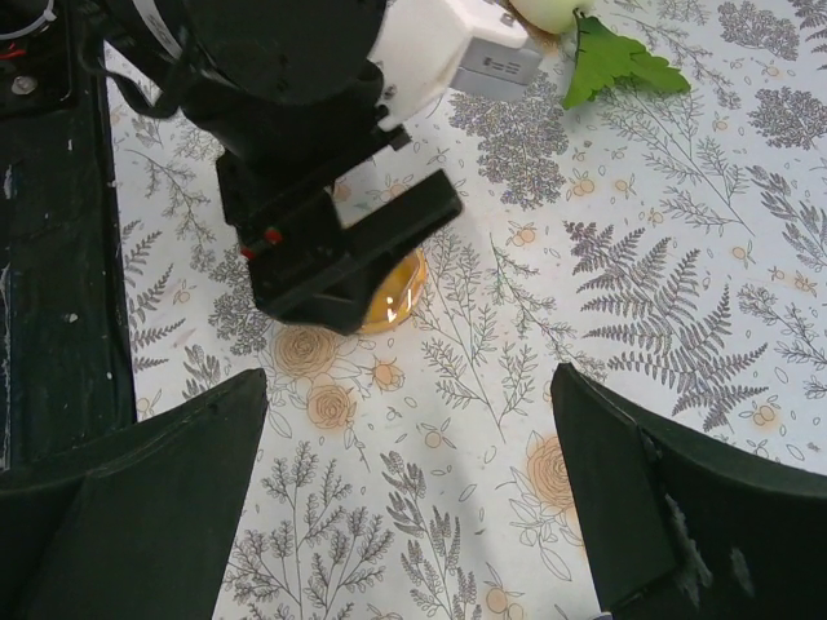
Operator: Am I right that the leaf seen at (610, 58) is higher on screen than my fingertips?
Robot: Yes.
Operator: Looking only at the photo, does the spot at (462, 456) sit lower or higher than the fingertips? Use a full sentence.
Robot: The spot at (462, 456) is lower in the photo.
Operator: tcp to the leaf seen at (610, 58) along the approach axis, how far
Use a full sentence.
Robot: The forward distance from the fingertips along the approach axis to the leaf seen at (610, 58) is 28.5 cm.
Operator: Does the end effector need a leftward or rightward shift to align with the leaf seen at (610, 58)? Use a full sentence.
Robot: To grasp the leaf seen at (610, 58), the jaws have to slide right.
